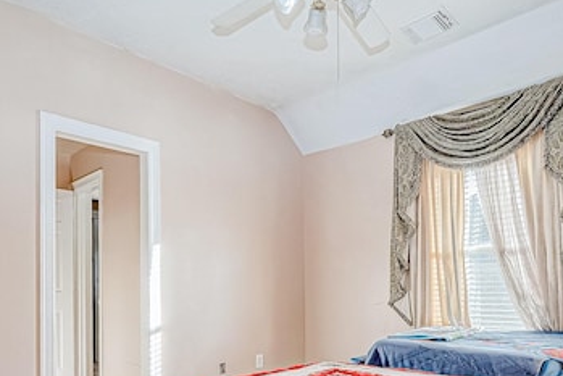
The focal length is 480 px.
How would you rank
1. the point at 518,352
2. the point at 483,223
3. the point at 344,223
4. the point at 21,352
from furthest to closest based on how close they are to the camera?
the point at 344,223 > the point at 483,223 > the point at 21,352 > the point at 518,352

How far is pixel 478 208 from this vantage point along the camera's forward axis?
11.6 feet

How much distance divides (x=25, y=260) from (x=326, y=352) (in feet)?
8.97

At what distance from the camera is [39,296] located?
288 cm

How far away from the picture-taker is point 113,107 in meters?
3.48

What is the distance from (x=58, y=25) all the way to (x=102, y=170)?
5.12 feet

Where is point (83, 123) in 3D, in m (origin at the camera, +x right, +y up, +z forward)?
(-1.30, 0.40, 3.28)

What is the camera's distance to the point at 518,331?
3071mm

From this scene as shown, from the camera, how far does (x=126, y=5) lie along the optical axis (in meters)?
3.04

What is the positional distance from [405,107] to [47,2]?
8.53ft

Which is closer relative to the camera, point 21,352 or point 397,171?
point 21,352

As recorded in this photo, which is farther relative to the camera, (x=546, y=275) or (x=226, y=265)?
(x=226, y=265)

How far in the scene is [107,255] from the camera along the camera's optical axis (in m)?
4.34

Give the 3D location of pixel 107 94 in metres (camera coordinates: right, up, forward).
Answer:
(-1.20, 0.62, 3.45)

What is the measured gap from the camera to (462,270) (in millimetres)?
3524

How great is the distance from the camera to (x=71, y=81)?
10.7ft

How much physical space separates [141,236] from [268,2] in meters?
2.10

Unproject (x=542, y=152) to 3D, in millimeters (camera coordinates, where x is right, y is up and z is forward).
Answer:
(1736, 221, 3200)

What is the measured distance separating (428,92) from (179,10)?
1.92m

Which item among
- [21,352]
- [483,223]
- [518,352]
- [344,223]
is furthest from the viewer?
[344,223]

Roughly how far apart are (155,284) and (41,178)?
3.54 feet

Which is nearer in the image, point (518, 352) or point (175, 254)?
point (518, 352)

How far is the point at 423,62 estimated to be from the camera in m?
3.64
